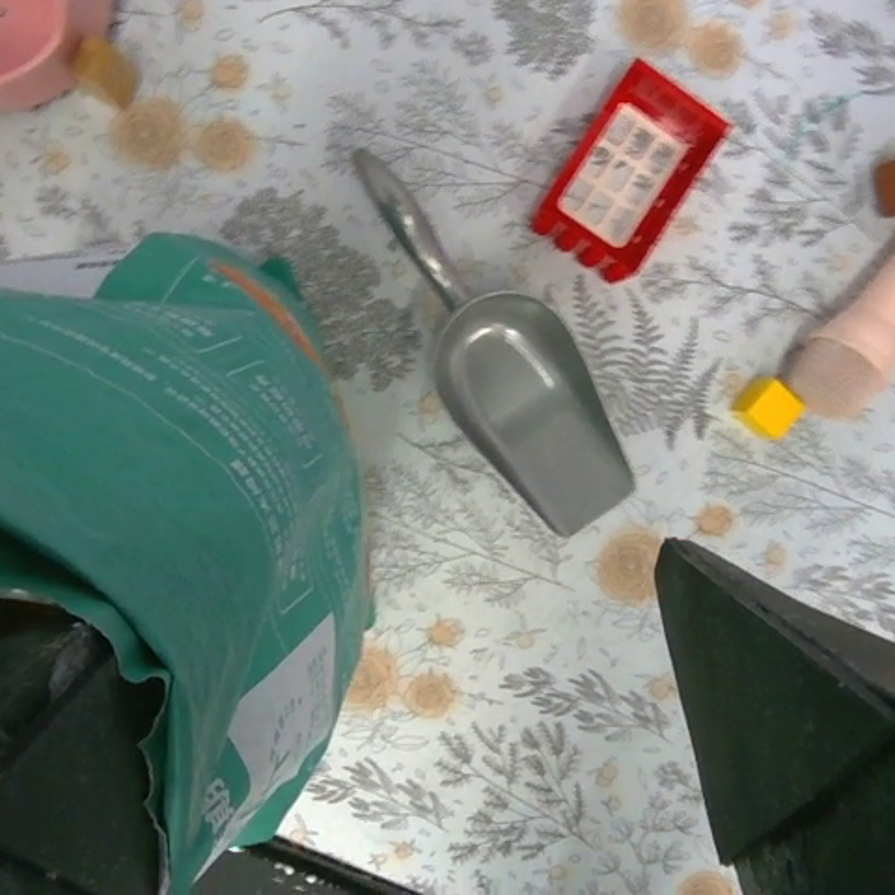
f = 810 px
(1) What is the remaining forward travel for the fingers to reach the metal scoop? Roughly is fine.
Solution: 24 centimetres.
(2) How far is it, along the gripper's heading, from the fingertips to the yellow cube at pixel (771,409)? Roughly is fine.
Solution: 23 centimetres.
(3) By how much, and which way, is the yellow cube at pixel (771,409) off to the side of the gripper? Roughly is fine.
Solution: 18 centimetres to the right.
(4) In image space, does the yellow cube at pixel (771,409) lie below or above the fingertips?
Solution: Above.
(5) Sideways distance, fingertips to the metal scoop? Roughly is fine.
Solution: 4 centimetres to the right.
